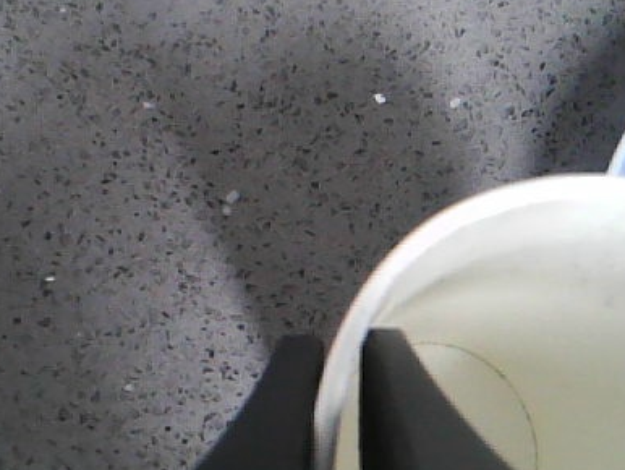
the spot at pixel column 133, row 70 depth value:
23.3 cm.
camera-to-spot at pixel column 573, row 127 distance:
23.6 cm.
the spot at pixel column 523, row 367 compared to the spot at pixel column 264, row 127, nearer:
The spot at pixel column 523, row 367.
real distance the spot at pixel column 217, row 393 to the spot at pixel column 133, row 70:
9.5 cm.
distance from camera to the spot at pixel column 279, row 12:
23.9 cm.
depth at the spot at pixel column 59, row 352:
22.0 cm.
